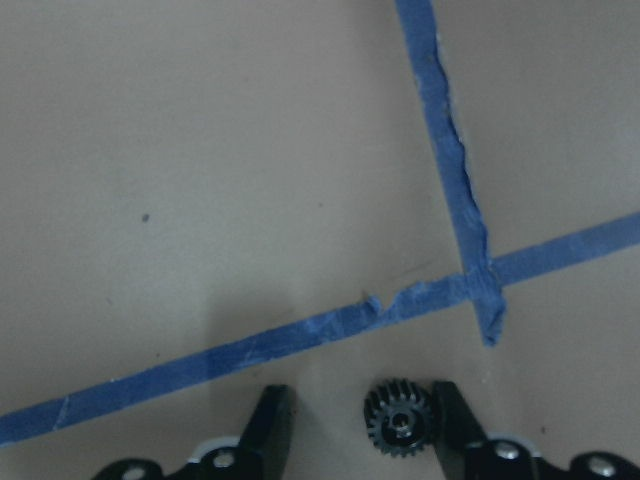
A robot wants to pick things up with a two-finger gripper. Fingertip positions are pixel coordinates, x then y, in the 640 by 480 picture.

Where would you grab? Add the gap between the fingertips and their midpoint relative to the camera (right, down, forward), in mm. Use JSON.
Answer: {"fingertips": [[344, 430], [454, 403]], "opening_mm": 37, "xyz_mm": [25, 57, 150]}

